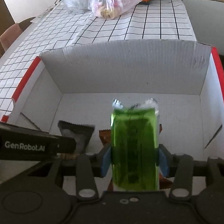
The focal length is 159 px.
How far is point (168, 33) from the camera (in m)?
0.384
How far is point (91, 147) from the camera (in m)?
0.238
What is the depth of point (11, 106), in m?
0.316
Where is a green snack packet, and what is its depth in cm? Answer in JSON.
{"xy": [134, 147], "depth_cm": 12.7}
